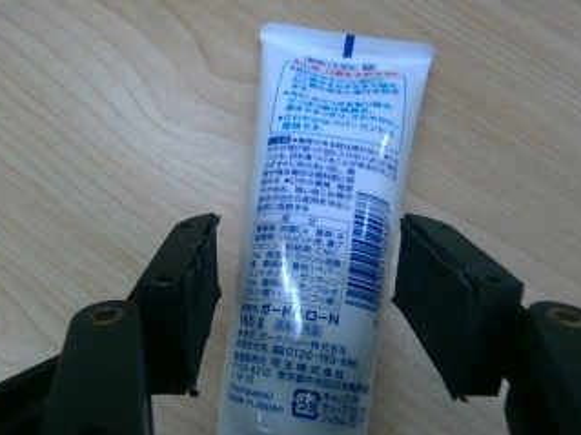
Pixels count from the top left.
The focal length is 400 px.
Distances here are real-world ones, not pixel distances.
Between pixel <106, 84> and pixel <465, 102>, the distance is 134 millimeters.
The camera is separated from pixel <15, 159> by 143 millimeters.
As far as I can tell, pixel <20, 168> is 142 millimeters from the camera.
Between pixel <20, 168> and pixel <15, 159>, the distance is 4 millimeters.
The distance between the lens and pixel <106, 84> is 148 millimeters.
